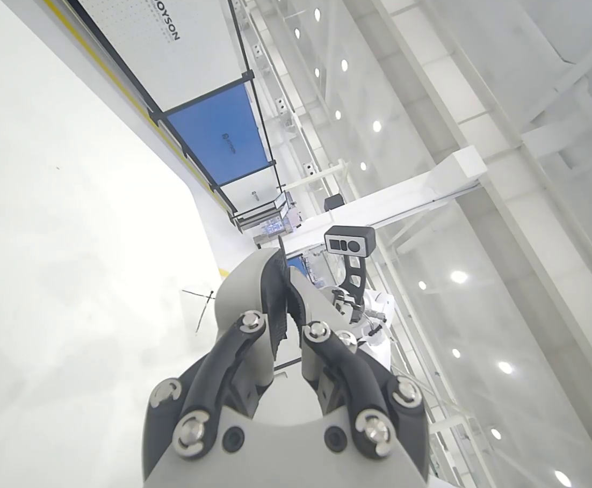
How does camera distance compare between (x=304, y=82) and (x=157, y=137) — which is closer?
(x=157, y=137)

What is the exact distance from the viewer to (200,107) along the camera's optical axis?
2.319 metres

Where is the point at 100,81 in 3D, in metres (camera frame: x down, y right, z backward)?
(-1.085, -1.312, -1.651)

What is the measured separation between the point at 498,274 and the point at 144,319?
4.234 metres

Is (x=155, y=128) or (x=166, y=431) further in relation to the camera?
(x=155, y=128)

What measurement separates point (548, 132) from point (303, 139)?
174.49 inches

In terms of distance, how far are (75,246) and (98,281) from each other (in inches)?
1.73

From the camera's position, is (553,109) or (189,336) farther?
(553,109)

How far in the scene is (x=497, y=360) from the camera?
11.604 ft

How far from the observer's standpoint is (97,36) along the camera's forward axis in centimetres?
166.5

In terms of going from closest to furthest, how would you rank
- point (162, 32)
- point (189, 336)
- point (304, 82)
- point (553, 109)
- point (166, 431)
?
point (166, 431)
point (189, 336)
point (162, 32)
point (553, 109)
point (304, 82)

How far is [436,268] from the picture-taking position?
4403 mm

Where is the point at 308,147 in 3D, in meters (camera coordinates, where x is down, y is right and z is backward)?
(-2.318, 0.285, -6.112)

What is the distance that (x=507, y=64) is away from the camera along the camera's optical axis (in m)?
2.764

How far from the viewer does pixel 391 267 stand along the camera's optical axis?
16.972 feet

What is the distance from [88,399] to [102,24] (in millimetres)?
2375

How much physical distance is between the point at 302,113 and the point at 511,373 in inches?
258.47

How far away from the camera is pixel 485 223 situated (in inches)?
134.30

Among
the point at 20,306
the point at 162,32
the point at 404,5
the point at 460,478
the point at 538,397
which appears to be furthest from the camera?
the point at 460,478

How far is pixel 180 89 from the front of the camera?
6.965ft

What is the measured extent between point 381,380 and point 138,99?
9.029 ft

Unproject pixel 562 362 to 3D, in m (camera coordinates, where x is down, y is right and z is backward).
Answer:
(1.366, 3.095, -2.724)

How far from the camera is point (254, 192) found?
3800 mm
